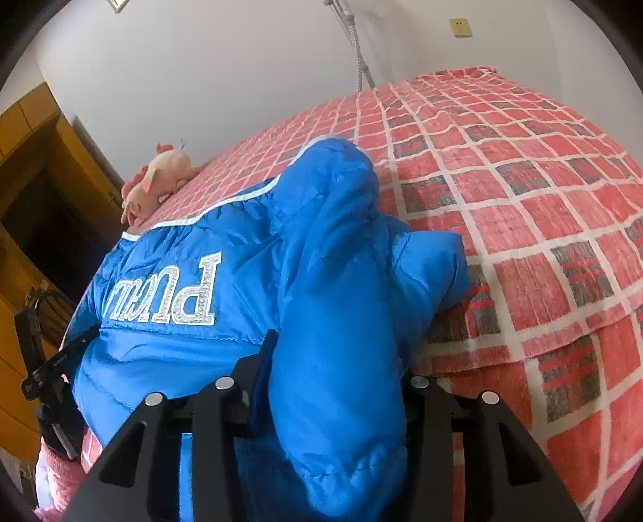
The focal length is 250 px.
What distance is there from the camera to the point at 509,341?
0.093m

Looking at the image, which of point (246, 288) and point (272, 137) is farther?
point (272, 137)

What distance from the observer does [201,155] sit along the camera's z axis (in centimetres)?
122.0

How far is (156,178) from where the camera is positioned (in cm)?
62.8

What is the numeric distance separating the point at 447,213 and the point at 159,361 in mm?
226

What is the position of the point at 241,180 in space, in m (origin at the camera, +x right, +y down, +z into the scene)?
(-0.141, -0.164, 0.399)

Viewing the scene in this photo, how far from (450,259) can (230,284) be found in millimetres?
118

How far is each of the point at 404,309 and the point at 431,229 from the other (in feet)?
0.301

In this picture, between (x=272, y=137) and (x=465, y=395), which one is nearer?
(x=465, y=395)

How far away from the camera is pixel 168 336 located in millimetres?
136

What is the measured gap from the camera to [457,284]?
0.104 metres

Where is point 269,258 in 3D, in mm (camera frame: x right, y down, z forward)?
(-31, -9, 144)

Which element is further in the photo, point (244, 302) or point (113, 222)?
point (113, 222)

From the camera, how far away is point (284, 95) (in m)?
0.916

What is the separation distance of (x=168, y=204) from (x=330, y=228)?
738 mm

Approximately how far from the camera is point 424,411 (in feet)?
0.203

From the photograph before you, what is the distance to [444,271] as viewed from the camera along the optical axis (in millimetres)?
97

